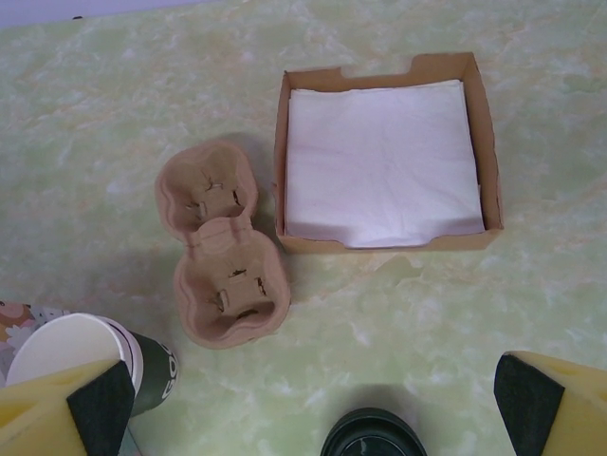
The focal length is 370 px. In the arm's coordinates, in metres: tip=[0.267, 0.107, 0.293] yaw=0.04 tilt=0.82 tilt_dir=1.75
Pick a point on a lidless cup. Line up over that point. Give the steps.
Lidless cup: pixel (71, 356)
Where the gripper would land: (357, 374)
Offset right in the picture ~ -0.215 m
Offset up in the picture ~ 0.017 m
Picture right, in the arm's axes = (cos(yaw), sin(yaw)) = (cos(0.04), sin(0.04)) = (0.999, 0.040)
Picture up, in the arm's axes = (-sin(yaw), cos(yaw)) = (-0.040, 0.999)
Move = offset right * picture right + offset up * picture up = -0.215 * (0.999, 0.040) + 0.017 * (-0.040, 0.999) = (-0.215, 0.008) m
Target = tip + move = (0.267, 0.107) + (-0.215, 0.008) = (0.052, 0.115) m
Distance to move = sqrt((-0.215)**2 + 0.008**2) = 0.215 m
Lined up before moving (within 0.02 m)? 0.215 >= 0.02, so no
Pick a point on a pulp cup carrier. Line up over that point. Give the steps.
Pulp cup carrier: pixel (223, 247)
Where the gripper would land: (357, 374)
Offset right in the picture ~ -0.119 m
Offset up in the picture ~ 0.118 m
Picture right, in the arm's axes = (cos(yaw), sin(yaw)) = (cos(0.04), sin(0.04)) = (0.999, 0.040)
Picture up, in the arm's axes = (-sin(yaw), cos(yaw)) = (-0.040, 0.999)
Move = offset right * picture right + offset up * picture up = -0.119 * (0.999, 0.040) + 0.118 * (-0.040, 0.999) = (-0.124, 0.113) m
Target = tip + move = (0.267, 0.107) + (-0.124, 0.113) = (0.143, 0.220) m
Distance to move = sqrt((-0.124)**2 + 0.113**2) = 0.168 m
Lined up before moving (within 0.02 m)? 0.168 >= 0.02, so no
